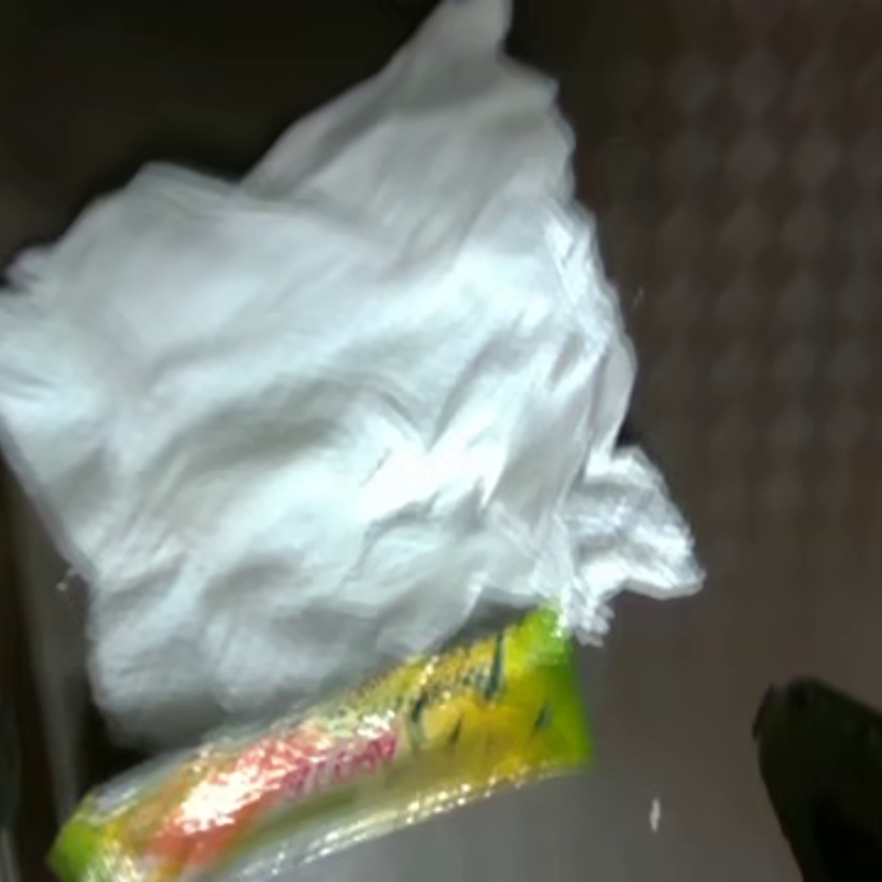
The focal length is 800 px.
The lateral shift required before the jaws line up with the snack wrapper is two centimetres right.
Lining up the fingers on the black tray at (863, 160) means moving them twelve centimetres right and five centimetres up.
The planar move that aligns the end effector with the white tissue is two centimetres left and one centimetre up.
From the viewpoint of this photo, the snack wrapper is twenty centimetres away.
In tool coordinates, the vertical delta from the gripper's pointing axis to the snack wrapper is eight centimetres down.
